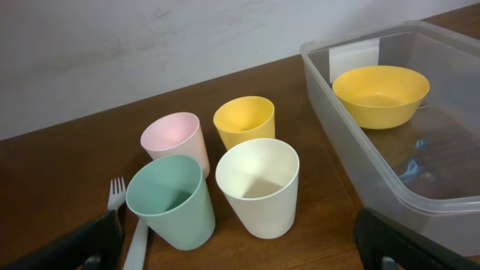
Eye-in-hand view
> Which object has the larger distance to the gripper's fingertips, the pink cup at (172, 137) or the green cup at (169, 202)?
The pink cup
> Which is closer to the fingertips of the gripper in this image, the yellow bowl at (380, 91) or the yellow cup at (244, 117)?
The yellow cup
